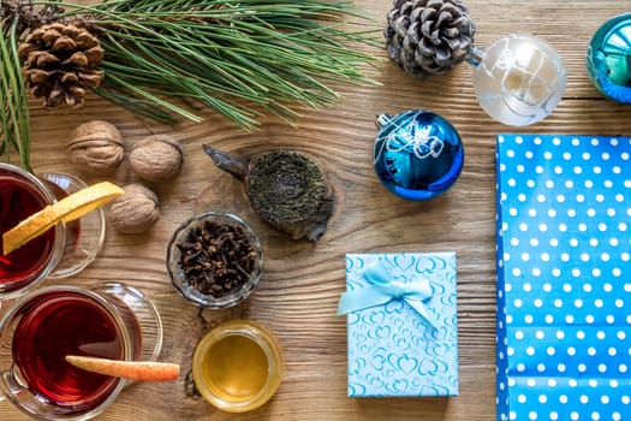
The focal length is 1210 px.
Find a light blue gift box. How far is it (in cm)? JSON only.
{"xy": [402, 324], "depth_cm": 85.0}
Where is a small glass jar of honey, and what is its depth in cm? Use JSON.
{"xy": [238, 366], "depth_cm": 86.0}
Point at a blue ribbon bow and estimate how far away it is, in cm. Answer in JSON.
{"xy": [387, 292], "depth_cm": 84.9}
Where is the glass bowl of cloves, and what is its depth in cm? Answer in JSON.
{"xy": [214, 260], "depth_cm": 84.1}
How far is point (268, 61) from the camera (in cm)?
84.1
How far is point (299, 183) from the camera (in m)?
0.85
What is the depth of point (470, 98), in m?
0.87
